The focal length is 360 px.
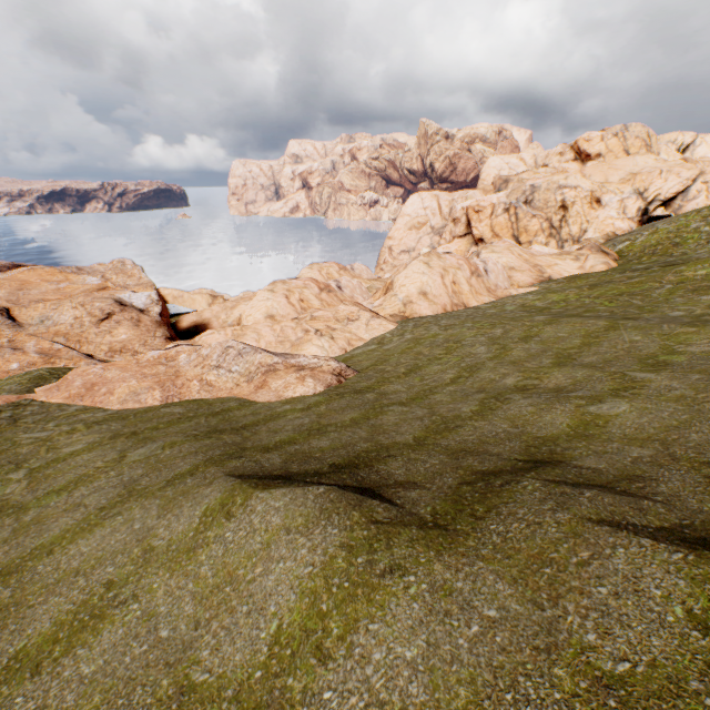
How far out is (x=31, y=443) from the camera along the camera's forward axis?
14703mm

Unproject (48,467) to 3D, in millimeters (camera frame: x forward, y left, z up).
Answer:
(12305, 10632, -3903)

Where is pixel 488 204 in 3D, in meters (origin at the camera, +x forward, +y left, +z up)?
(70.88, -26.69, 30.01)

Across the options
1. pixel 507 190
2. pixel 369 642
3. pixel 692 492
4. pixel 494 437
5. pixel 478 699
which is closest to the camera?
pixel 478 699

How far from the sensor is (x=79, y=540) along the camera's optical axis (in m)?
7.75

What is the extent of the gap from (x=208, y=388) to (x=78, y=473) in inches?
328

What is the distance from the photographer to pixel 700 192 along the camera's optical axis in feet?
189

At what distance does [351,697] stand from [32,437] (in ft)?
59.4

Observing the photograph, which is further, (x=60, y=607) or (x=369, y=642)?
(x=60, y=607)

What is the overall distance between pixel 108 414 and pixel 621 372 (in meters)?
22.4

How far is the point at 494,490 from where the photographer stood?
6.43 m

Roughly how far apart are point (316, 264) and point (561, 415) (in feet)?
182

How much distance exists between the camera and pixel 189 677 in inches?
172

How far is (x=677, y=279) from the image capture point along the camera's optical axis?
27.9 meters

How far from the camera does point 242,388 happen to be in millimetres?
19391

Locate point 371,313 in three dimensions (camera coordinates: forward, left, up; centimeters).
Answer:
(3072, -139, 360)

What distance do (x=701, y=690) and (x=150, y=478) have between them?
430 inches

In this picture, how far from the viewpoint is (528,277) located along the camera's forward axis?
4512 centimetres

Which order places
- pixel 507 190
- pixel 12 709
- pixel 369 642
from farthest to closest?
1. pixel 507 190
2. pixel 12 709
3. pixel 369 642

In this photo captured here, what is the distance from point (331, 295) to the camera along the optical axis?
38.3 m

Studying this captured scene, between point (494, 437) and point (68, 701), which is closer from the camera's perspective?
point (68, 701)

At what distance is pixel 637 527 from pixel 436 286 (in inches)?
1245

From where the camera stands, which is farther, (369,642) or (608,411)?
(608,411)
